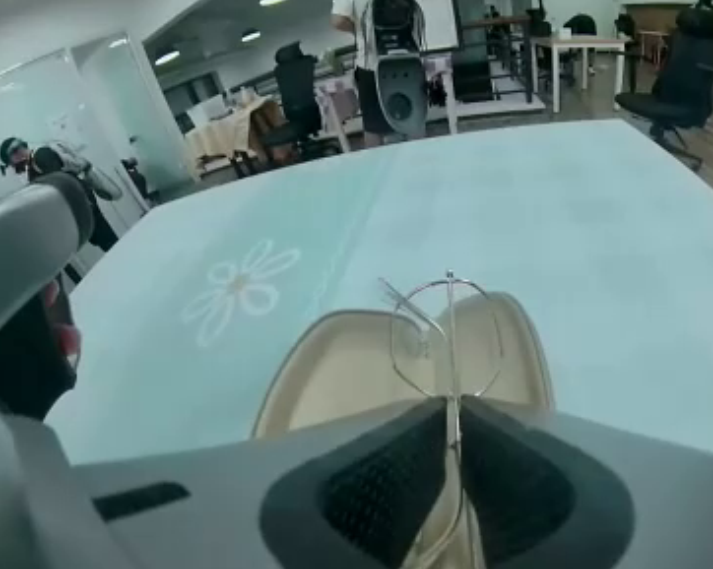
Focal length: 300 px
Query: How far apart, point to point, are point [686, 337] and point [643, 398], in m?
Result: 0.062m
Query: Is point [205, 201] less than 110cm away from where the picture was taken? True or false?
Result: true
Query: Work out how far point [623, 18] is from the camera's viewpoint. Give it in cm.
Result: 260.7cm
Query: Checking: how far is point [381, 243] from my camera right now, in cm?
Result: 32.1cm
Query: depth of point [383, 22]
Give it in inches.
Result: 48.6in
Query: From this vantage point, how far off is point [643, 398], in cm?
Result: 11.8cm
